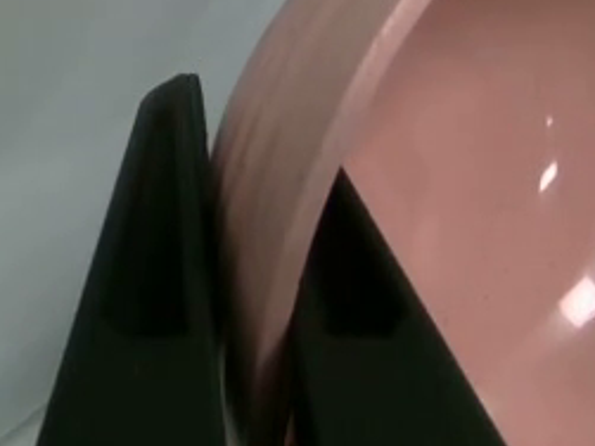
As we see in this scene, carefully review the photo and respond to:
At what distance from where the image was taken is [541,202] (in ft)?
0.561

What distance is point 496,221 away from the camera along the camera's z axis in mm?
168

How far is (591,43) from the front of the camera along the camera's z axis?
0.158 metres

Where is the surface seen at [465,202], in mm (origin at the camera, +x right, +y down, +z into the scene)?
(33, -4, 163)

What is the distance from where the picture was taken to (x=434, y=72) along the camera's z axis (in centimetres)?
14.7

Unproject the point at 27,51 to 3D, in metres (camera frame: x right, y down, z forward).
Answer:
(-0.076, -0.048, 0.209)

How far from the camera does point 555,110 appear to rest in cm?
16.5

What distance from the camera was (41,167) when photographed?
0.261 m

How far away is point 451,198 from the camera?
161mm

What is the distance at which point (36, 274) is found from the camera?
0.323 meters

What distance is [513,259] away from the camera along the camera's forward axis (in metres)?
0.172

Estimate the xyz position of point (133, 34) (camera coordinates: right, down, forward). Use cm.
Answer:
(-5.4, -6.2, 24.9)

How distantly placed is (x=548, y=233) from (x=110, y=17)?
0.455ft
